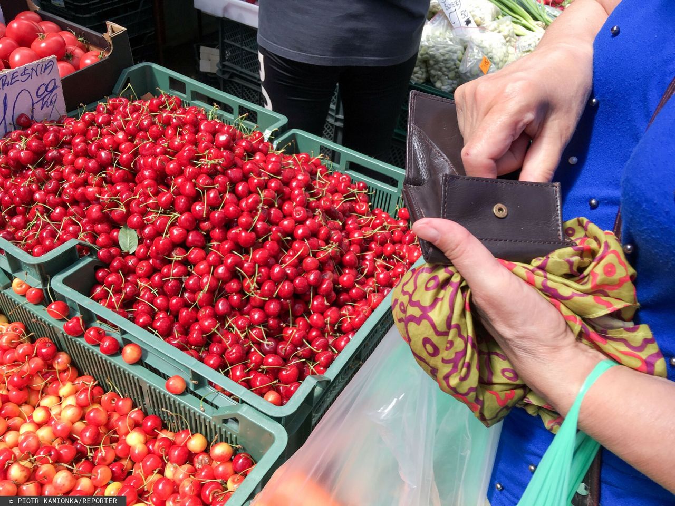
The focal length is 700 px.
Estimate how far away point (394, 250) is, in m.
1.15
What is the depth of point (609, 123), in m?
0.75
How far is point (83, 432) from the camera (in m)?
0.98
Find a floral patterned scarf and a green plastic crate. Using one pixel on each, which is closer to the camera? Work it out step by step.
Floral patterned scarf: at (562, 284), depth ≈ 67.9 cm
Green plastic crate: at (200, 373), depth ≈ 90.1 cm
Comparison: 67.9 < 90.1
Closer to the camera: floral patterned scarf
